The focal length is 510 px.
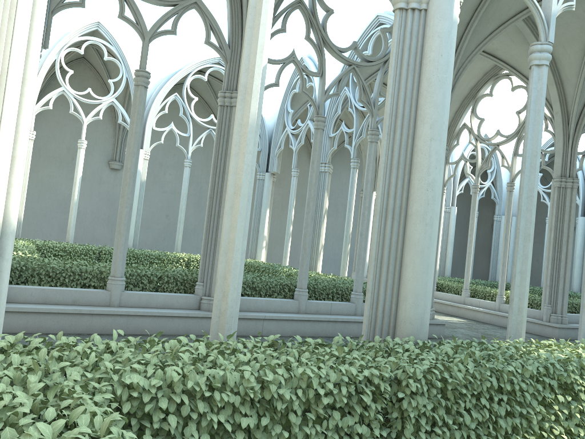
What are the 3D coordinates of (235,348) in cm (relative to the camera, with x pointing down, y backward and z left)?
(83, -323, 36)

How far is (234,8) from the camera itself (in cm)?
874

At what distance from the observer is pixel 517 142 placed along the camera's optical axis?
48.0 ft

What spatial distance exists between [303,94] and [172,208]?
1274 cm

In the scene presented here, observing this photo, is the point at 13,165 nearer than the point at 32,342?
No

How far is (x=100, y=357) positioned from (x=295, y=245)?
21061 millimetres

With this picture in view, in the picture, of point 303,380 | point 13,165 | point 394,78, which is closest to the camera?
point 303,380

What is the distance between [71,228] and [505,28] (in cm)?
1283

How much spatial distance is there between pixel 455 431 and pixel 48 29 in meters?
7.43

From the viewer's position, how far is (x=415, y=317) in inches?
169

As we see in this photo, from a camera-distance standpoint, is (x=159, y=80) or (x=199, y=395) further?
(x=159, y=80)

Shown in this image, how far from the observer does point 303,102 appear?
1791cm

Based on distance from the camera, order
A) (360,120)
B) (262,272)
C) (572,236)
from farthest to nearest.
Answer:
(360,120), (262,272), (572,236)

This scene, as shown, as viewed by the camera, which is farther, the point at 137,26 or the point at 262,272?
the point at 262,272

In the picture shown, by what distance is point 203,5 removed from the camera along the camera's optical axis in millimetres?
8511

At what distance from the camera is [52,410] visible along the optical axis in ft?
6.02

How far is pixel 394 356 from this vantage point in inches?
146

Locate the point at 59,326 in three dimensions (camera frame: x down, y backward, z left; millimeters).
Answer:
(1509, -7136, 3287)

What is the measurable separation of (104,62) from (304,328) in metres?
14.0

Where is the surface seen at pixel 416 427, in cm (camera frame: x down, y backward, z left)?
(139, -338, -83)

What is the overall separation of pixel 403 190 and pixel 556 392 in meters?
2.04

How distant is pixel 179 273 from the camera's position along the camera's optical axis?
9048 mm

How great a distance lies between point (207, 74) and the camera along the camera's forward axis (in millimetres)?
17306
